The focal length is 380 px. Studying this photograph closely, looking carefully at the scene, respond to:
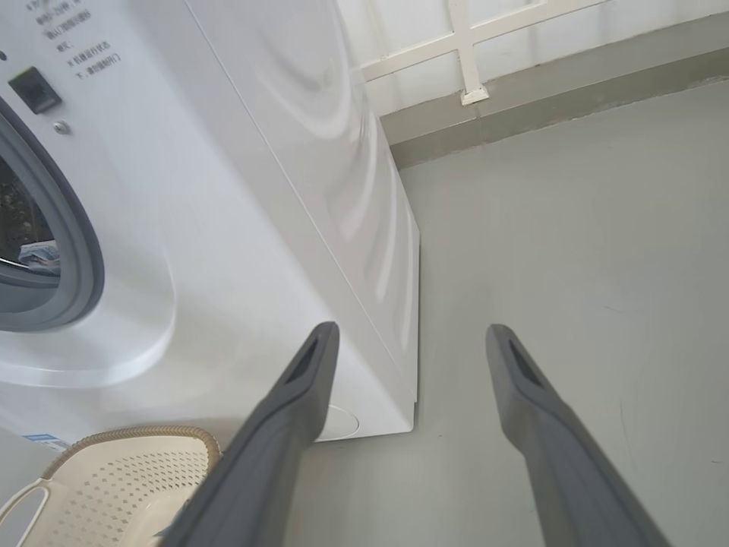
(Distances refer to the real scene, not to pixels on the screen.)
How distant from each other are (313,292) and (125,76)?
168 mm

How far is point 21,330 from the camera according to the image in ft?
1.33

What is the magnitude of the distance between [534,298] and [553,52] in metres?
0.80

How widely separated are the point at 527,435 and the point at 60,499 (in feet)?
2.08

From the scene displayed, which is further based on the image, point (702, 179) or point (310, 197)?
point (702, 179)

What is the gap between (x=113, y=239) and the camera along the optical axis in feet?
0.99

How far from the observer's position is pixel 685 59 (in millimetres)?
749

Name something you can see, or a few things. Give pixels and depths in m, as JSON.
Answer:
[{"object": "white wall", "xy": [598, 23], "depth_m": 0.895}]

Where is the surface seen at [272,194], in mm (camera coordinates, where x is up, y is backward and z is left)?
(52, -255, 61)

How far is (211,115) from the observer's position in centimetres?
21.4

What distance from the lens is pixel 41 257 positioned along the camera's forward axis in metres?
0.42

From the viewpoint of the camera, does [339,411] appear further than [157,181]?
Yes

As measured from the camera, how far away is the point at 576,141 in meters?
0.80

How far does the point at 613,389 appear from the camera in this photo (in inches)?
15.96

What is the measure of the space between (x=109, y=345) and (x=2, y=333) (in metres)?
0.12

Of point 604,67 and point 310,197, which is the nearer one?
point 310,197

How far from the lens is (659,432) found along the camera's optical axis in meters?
0.35

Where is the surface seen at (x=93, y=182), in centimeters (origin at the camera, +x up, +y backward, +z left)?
(6.1, -26.4, 18.1)
